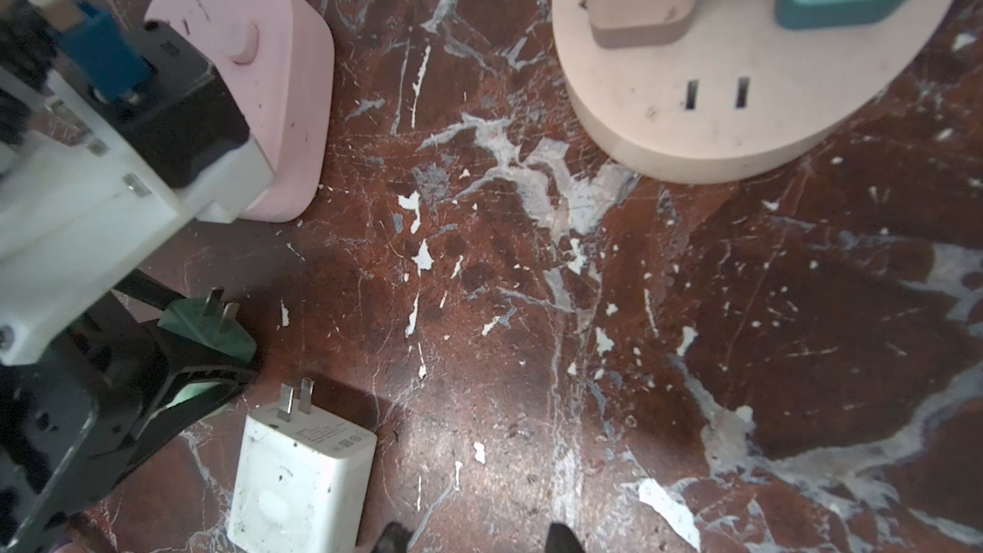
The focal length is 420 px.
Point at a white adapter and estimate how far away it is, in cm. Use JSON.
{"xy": [307, 454], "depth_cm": 17.2}
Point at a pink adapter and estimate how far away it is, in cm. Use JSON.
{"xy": [237, 12], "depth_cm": 18.0}
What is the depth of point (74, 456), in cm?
11.4
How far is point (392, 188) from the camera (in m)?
0.190
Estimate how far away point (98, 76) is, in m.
0.106
